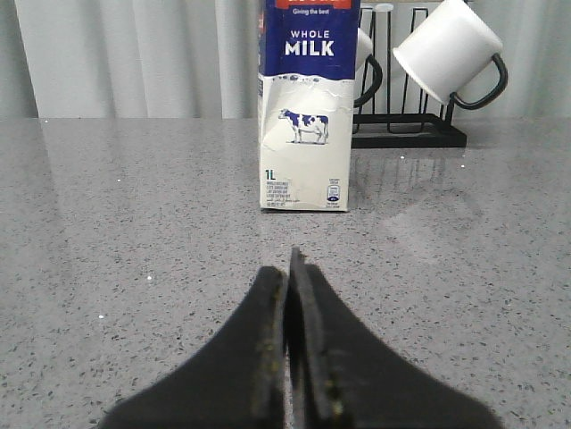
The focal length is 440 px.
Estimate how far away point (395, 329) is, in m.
0.24
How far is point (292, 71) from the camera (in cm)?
32.6
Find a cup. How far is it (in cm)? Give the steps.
Location: (452, 45)
Opposite edges: (422, 23), (495, 98)
Size in the image = √((495 - 422)² + (98 - 23)²) = 105 px
Actual size ≈ 11.6 cm
Distance from the camera = focal length · actual size / size in the image = 440 · 11.6 / 105 = 48.6 cm
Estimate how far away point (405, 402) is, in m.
0.06
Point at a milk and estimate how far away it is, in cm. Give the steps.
Location: (308, 36)
Opposite edges: (257, 103), (351, 105)
Size in the image = √((351 - 257)² + (105 - 103)²) = 94 px
Actual size ≈ 7.2 cm
Distance from the camera = focal length · actual size / size in the image = 440 · 7.2 / 94 = 33.7 cm
